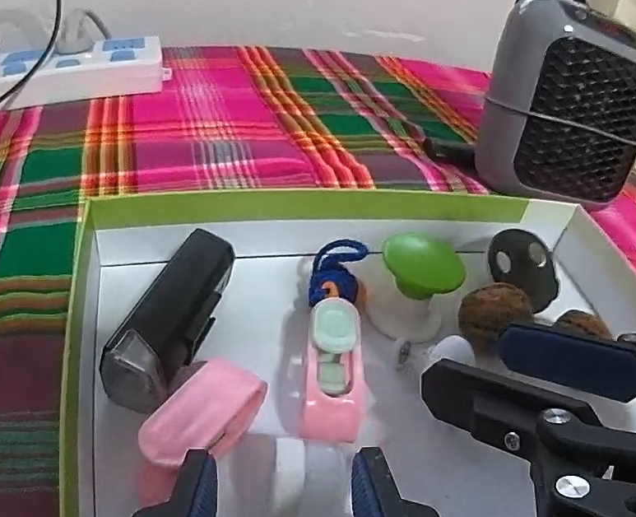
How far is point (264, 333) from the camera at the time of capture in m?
0.18

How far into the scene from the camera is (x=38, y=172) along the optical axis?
0.25 metres

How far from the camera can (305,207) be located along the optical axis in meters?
0.21

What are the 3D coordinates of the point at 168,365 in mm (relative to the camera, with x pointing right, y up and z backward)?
(-45, -31, -144)

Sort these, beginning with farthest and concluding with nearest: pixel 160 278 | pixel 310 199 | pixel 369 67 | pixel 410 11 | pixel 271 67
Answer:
pixel 410 11, pixel 369 67, pixel 271 67, pixel 310 199, pixel 160 278

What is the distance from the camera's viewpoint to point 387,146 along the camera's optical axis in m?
0.33

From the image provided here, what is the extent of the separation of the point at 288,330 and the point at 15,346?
0.338 feet

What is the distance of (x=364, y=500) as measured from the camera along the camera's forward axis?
0.313 feet

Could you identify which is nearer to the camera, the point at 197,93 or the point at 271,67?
the point at 197,93

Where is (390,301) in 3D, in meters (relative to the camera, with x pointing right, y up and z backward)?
(0.028, -0.016, -0.196)

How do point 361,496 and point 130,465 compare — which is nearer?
point 361,496

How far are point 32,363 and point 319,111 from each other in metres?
0.27

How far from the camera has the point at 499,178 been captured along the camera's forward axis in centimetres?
29.1

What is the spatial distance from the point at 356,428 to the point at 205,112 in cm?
25.1

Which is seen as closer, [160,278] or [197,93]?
[160,278]

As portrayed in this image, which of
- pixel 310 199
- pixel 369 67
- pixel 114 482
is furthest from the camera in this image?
pixel 369 67

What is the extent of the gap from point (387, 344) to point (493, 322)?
0.137 ft

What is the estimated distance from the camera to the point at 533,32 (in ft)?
0.79

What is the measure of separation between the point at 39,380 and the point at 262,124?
0.22m

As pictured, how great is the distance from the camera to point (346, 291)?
0.19m

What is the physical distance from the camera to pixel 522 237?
0.742ft

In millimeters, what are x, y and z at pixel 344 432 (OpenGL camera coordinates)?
(8, -52, -146)

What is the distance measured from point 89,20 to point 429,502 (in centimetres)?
43.4
